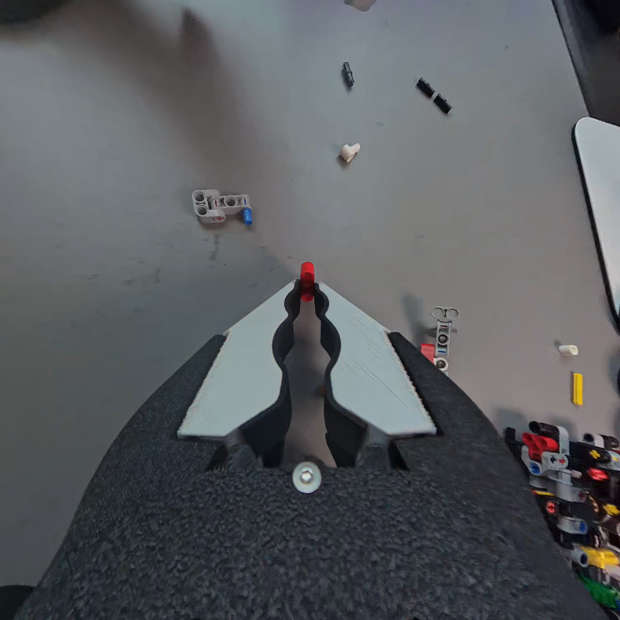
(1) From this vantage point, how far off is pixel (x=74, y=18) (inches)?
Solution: Roughly 5.9 inches from the viewpoint.
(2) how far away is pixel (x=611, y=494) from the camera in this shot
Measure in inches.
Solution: Its depth is about 5.3 inches.
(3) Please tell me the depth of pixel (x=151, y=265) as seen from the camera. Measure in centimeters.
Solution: Around 13.7 centimeters.
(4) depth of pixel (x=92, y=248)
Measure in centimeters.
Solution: 13.1 centimeters, roughly.
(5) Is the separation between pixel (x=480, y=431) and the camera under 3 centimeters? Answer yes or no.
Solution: No
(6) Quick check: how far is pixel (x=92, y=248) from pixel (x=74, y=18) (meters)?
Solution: It comes to 0.139 meters.
